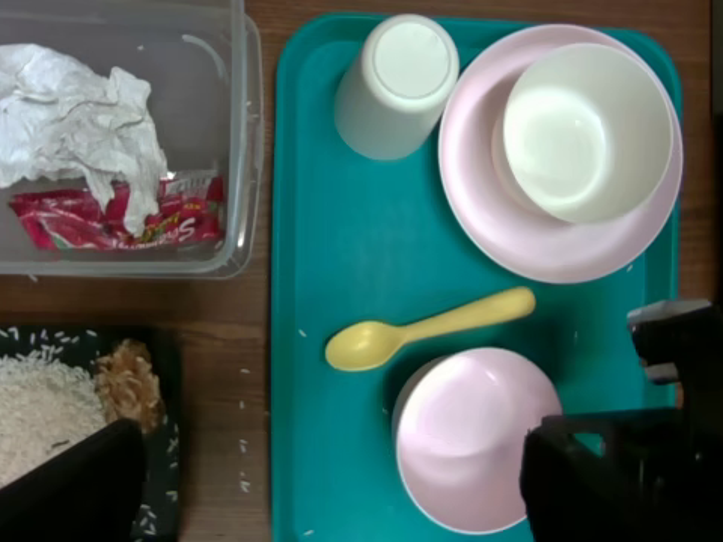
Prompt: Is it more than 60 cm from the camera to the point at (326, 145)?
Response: No.

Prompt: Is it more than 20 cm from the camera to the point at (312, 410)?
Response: Yes.

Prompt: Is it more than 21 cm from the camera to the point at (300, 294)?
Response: Yes.

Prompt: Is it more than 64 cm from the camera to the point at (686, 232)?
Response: No.

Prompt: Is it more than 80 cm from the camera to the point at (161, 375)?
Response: No.

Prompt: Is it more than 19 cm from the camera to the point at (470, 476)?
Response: Yes.

